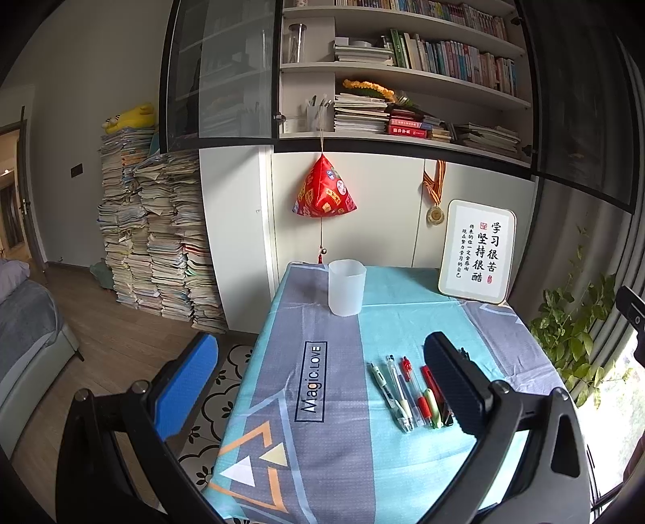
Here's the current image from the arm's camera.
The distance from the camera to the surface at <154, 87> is 850 millimeters.
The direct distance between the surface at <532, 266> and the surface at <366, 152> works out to 878 millimeters.
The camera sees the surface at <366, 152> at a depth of 754 millimeters.
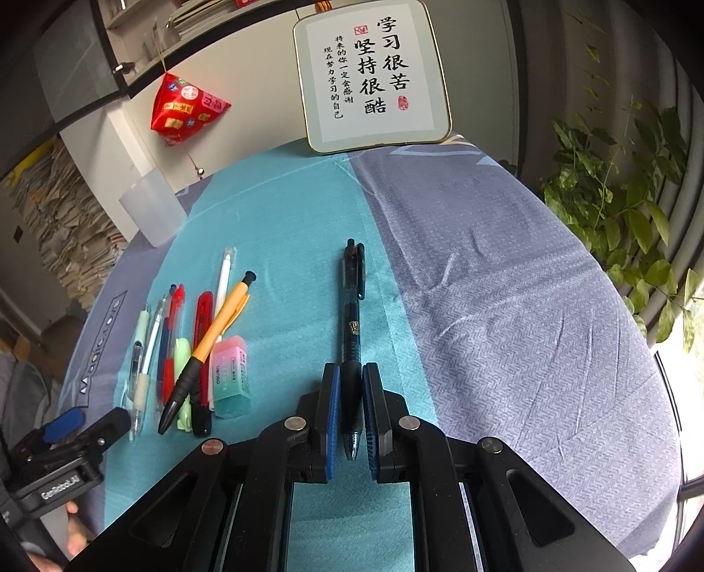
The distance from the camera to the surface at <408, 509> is 87 millimeters.
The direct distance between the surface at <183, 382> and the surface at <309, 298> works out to 96 millimeters.
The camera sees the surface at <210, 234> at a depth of 275 millimeters.
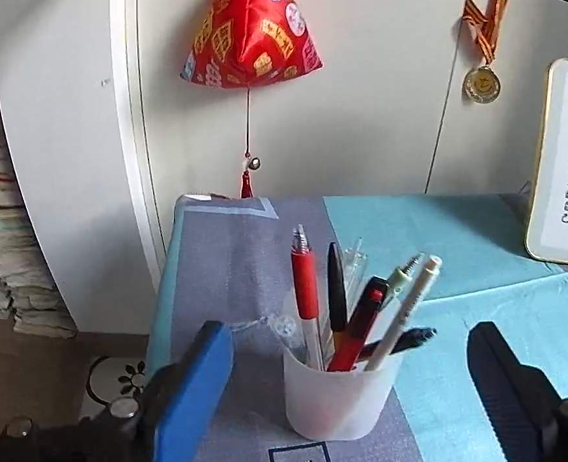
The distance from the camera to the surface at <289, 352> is 202 millimeters.
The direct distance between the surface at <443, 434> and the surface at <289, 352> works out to 141 millimeters.
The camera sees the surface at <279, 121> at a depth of 642 millimeters.
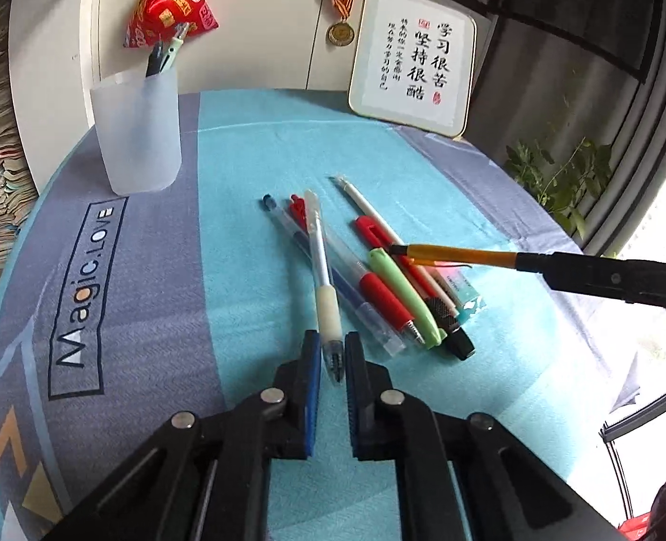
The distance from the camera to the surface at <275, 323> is 143 millimeters.
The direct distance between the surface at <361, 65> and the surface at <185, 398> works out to 435 millimeters.
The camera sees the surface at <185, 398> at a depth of 108 millimeters.
